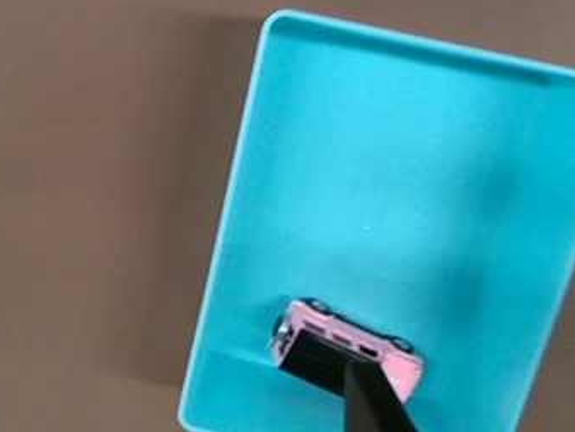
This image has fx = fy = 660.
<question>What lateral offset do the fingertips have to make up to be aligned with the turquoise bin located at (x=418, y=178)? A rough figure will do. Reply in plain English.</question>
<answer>Estimate: 18 centimeters to the right.</answer>
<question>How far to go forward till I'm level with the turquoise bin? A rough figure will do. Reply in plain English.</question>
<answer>The turquoise bin: 35 centimeters.</answer>
